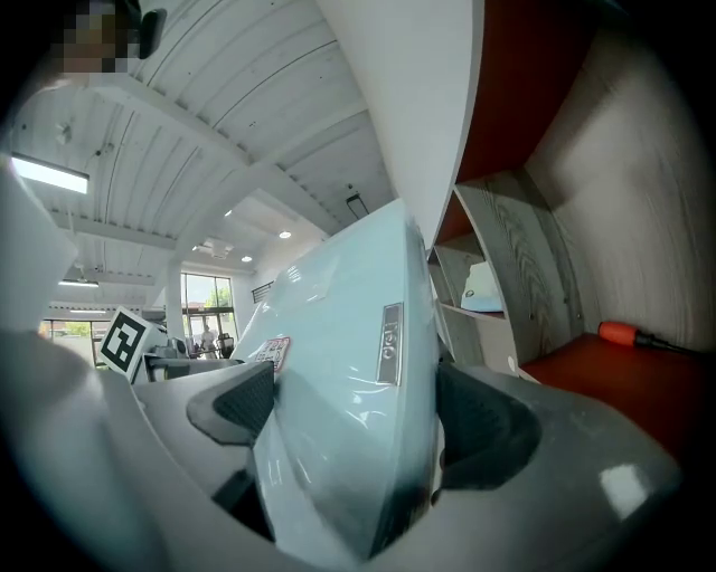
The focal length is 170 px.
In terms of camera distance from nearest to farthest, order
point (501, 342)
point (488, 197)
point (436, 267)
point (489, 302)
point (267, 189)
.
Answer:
1. point (488, 197)
2. point (489, 302)
3. point (501, 342)
4. point (436, 267)
5. point (267, 189)

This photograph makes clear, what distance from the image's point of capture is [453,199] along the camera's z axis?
0.248m

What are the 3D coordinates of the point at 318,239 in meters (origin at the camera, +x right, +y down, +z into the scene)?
(-1.734, -1.985, 7.177)

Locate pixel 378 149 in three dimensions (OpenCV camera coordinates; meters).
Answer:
(0.252, -1.640, 1.710)

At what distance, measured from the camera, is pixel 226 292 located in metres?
7.223

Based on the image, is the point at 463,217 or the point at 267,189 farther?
the point at 267,189

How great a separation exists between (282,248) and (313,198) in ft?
19.509

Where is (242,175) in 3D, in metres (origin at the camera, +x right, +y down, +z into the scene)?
(-1.167, -1.101, 1.335)

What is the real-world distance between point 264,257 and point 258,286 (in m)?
1.541

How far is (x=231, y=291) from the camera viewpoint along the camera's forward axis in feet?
24.299

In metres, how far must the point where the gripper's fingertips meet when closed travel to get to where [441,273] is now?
0.768

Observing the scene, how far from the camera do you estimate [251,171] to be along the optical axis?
1.324 metres

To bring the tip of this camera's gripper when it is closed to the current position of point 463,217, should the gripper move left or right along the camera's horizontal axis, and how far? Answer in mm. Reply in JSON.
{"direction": "right", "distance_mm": 244}

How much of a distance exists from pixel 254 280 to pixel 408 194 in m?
9.008

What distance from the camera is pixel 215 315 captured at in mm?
6454

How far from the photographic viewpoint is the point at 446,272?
1.544 feet

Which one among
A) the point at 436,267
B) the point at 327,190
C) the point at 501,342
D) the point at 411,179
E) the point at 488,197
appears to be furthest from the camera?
the point at 327,190

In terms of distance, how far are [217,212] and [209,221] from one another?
0.207 meters

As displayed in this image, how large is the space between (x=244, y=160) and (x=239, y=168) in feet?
0.298

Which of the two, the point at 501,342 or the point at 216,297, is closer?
the point at 501,342

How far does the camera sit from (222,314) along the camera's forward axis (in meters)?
6.773

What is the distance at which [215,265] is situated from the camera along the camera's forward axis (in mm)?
6547

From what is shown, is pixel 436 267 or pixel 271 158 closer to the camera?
pixel 436 267

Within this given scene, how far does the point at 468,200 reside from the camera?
19.3 cm

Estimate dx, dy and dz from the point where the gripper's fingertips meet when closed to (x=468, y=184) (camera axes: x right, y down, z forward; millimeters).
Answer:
(163, -194, 87)

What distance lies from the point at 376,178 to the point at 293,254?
604.4 centimetres

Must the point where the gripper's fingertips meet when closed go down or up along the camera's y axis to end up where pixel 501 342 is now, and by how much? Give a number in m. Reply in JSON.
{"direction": "down", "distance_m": 0.135}
